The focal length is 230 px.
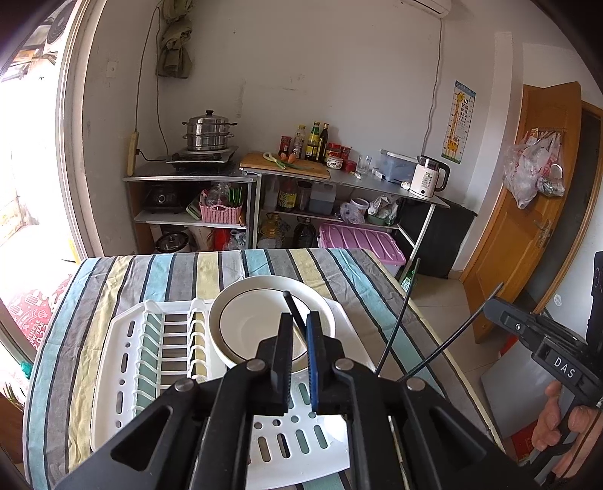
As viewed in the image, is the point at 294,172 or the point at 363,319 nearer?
the point at 363,319

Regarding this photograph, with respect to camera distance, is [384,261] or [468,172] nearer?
[384,261]

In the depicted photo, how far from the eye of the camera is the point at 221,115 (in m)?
1.213

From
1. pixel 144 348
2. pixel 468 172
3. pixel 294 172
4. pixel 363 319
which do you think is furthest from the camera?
pixel 468 172

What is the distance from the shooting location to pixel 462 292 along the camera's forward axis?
1698mm

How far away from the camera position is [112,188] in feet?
2.724

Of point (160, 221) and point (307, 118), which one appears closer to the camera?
point (160, 221)

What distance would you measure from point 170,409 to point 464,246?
2.230 metres

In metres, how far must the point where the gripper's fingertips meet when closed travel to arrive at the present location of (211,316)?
0.168

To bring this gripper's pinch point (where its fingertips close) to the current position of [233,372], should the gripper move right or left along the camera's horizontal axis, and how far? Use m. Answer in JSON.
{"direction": "left", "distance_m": 0.023}

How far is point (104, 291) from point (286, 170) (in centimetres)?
90.8

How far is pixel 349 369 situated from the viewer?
0.243ft

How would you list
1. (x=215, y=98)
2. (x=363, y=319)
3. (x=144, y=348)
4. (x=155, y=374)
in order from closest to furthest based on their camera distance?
(x=155, y=374)
(x=144, y=348)
(x=363, y=319)
(x=215, y=98)

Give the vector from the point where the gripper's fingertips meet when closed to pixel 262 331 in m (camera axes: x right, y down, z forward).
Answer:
(-0.046, 0.058, 0.154)

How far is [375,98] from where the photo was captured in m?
1.197

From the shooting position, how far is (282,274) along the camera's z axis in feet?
1.522

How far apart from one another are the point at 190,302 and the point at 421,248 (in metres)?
1.752

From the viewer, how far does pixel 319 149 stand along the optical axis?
134.0 cm

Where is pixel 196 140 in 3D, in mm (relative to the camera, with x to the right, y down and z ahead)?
(-526, -615, 1013)

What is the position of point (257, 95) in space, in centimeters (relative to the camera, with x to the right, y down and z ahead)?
(-25.4, -101.5, 116.9)

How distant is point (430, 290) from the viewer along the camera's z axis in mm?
1662

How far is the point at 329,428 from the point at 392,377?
0.451 ft

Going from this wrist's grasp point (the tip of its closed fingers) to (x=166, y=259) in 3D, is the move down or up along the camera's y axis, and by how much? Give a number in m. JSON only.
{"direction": "up", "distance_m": 0.034}

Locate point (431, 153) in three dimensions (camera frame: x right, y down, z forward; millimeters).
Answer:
(1012, -797, 1418)

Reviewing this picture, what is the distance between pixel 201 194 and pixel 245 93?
0.708 metres

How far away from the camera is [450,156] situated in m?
1.423

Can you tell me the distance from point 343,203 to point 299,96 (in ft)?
2.549
